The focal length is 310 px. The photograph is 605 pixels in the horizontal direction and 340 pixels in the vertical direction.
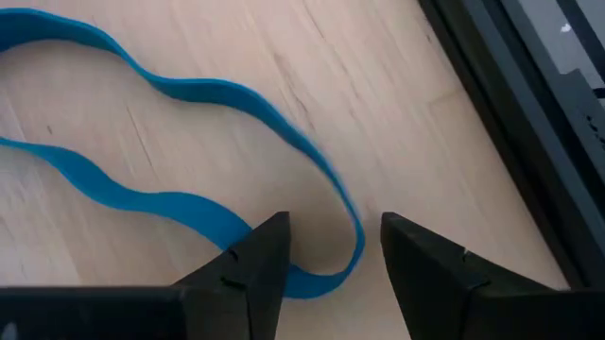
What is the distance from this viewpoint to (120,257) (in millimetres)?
104

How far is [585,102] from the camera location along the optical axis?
0.112 metres

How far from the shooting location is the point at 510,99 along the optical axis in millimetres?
111

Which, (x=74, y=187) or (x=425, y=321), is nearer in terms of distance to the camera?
(x=425, y=321)

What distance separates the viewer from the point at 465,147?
0.118 meters

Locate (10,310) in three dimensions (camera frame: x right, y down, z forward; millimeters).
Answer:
(-34, 16, 36)

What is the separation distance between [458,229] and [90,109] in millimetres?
142

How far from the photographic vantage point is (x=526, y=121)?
0.357ft

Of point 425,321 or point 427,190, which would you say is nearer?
point 425,321

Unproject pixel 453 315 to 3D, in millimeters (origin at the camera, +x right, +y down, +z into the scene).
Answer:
(31, 30, 64)

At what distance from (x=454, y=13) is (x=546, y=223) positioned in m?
0.086

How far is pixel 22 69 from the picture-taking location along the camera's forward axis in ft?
0.359

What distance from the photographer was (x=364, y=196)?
113mm

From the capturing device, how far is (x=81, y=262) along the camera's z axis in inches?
4.07

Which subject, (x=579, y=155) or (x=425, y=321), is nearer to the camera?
(x=425, y=321)

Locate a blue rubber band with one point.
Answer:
(171,90)

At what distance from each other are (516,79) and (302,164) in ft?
0.271
